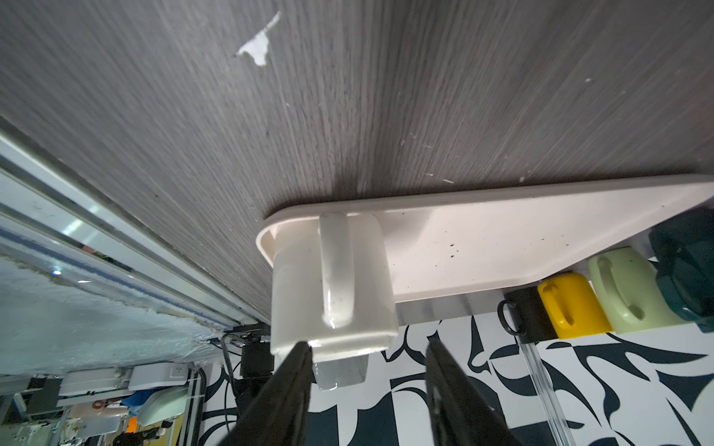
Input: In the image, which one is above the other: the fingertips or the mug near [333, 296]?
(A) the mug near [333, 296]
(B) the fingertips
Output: A
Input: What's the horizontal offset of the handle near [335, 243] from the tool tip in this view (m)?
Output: 0.014 m left
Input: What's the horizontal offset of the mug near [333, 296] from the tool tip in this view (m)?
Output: 0.015 m left
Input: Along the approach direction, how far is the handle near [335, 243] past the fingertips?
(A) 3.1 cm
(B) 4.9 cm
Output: B
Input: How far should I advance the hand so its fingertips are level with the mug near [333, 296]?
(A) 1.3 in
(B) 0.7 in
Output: A
